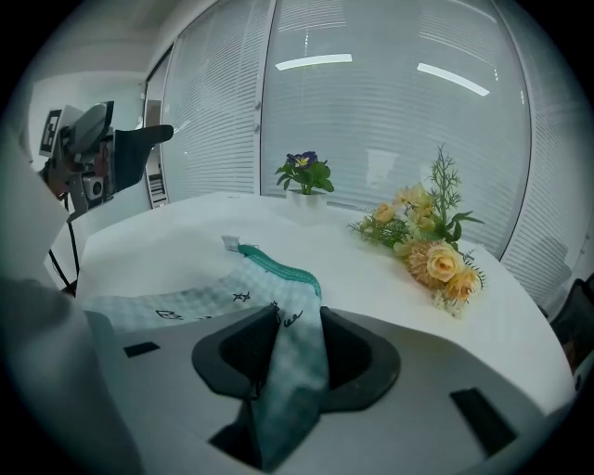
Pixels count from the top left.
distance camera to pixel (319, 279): 0.160m
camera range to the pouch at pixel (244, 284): 0.133m
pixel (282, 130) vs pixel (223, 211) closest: Pixel (223, 211)
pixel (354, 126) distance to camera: 0.360m
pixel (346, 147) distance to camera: 0.400m
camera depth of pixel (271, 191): 0.570m
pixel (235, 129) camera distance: 0.503m
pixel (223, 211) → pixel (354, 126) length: 0.481m
